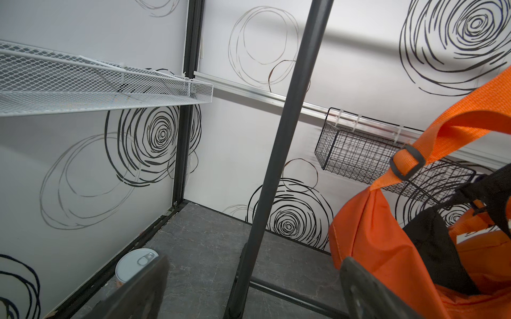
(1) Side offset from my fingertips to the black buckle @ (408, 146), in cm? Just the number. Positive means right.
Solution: 17.4
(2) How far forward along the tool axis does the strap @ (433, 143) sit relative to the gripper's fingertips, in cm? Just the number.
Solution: 10.3
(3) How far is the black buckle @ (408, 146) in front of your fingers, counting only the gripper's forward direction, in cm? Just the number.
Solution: 12.3
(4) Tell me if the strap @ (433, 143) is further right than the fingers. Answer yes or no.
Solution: Yes.
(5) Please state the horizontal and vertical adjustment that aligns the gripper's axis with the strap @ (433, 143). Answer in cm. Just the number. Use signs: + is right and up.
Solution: [17.9, 2.4]
